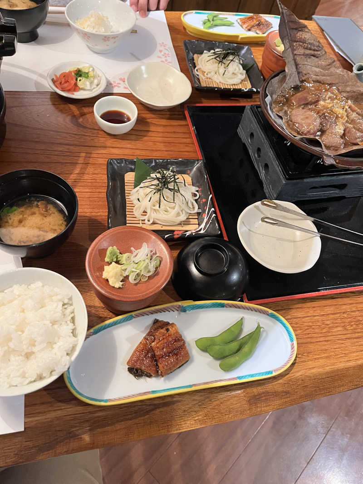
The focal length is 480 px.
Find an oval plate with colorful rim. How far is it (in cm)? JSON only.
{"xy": [197, 373], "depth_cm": 57.9}
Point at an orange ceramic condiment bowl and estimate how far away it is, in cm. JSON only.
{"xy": [128, 289], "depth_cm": 58.3}
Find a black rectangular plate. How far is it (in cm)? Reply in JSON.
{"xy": [166, 164], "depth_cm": 75.2}
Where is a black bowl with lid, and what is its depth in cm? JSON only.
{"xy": [210, 271], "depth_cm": 60.7}
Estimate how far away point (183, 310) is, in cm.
61.2
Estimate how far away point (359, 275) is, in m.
0.713
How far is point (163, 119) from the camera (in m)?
0.843
